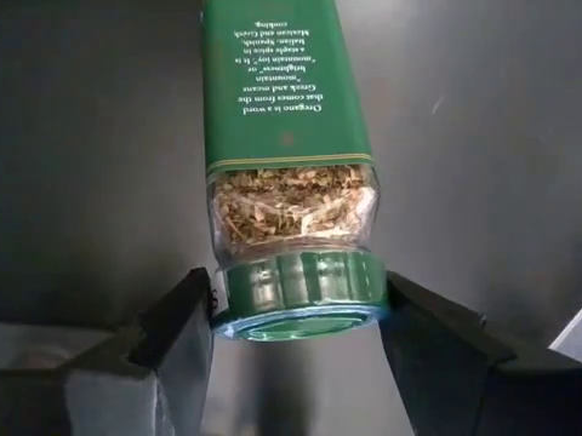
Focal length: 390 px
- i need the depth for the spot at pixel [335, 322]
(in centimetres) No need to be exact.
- Approximately 10 cm
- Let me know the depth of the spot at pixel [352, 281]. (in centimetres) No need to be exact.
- Approximately 9 cm
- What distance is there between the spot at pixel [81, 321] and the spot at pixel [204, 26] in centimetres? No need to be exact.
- Approximately 21 cm
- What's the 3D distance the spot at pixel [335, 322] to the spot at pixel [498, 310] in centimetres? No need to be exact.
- Approximately 21 cm
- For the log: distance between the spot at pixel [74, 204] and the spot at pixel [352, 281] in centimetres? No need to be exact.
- Approximately 17 cm
